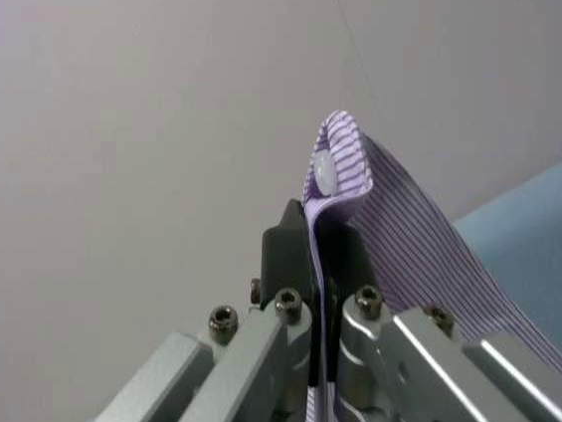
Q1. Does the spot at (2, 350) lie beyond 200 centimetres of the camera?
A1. nope

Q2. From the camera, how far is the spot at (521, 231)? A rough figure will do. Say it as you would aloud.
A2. forty-nine centimetres

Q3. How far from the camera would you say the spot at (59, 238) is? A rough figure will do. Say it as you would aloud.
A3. seventy-nine centimetres

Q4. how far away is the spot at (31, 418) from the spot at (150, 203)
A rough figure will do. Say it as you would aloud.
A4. fifty-nine centimetres

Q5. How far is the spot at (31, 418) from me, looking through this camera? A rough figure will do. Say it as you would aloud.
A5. eighty-five centimetres

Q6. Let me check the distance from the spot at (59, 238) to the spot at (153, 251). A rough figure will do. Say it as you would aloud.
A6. twenty-seven centimetres

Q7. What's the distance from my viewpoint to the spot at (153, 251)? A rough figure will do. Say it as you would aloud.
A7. seventy-five centimetres

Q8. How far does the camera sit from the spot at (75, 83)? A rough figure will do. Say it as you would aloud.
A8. seventy-six centimetres

